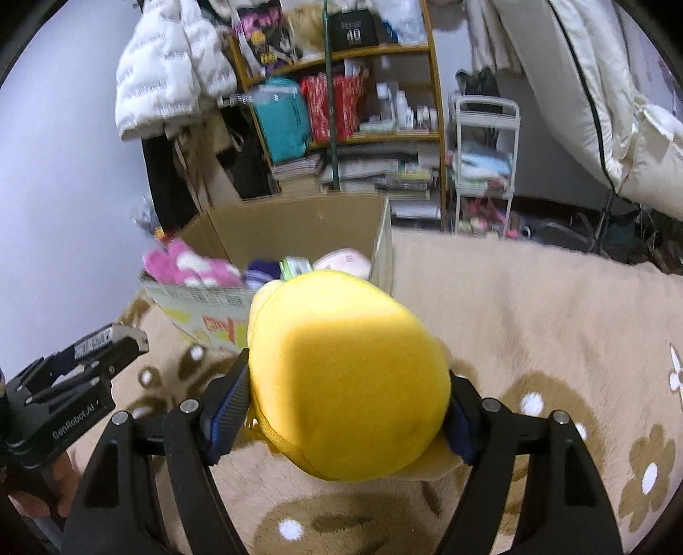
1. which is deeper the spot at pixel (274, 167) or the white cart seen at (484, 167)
The spot at pixel (274, 167)
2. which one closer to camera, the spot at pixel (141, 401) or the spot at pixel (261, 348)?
The spot at pixel (261, 348)
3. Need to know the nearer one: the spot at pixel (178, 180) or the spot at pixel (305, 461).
The spot at pixel (305, 461)
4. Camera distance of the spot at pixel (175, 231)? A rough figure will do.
~973 millimeters
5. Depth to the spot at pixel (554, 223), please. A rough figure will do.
~817 millimeters
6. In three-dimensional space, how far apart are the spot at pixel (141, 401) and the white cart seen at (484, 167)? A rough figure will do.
~963 millimeters
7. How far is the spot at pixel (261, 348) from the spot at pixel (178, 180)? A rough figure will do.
~1090 millimeters
